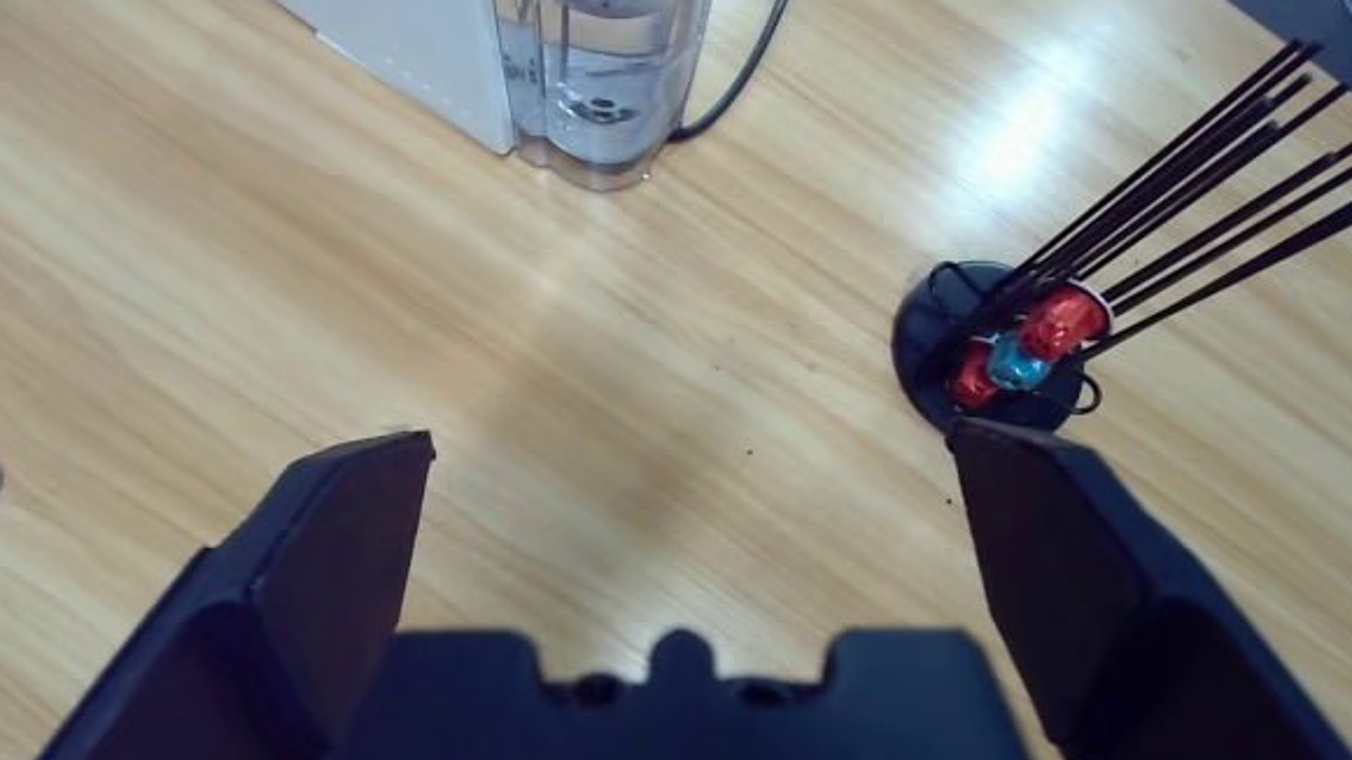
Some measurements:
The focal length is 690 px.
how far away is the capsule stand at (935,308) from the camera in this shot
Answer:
38.5 centimetres.
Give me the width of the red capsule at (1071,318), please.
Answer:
2.4 centimetres.
